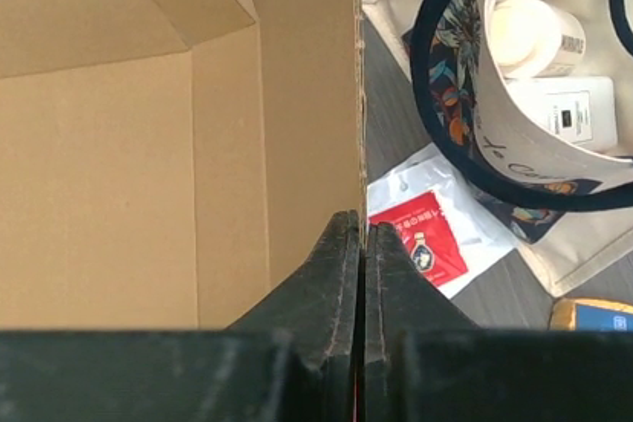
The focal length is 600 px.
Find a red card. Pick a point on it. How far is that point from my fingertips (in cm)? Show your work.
Where the fingertips would meet: pixel (362, 230), depth ≈ 14.9 cm
Red card: pixel (418, 219), depth ≈ 52.9 cm
Ahead = object depth − fingertip depth = 52.9 − 14.9 = 38.0 cm
Right of the fingertips ≈ 4.2 cm
Down from the fingertips ≈ 3.6 cm
Straight-line distance = √(ahead² + right² + down²) = √(38.0² + 4.2² + 3.6²) = 38.4 cm
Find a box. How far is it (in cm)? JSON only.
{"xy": [129, 150], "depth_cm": 39.7}
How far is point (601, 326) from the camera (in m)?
0.534
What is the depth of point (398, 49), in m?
0.569
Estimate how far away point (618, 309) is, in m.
0.548
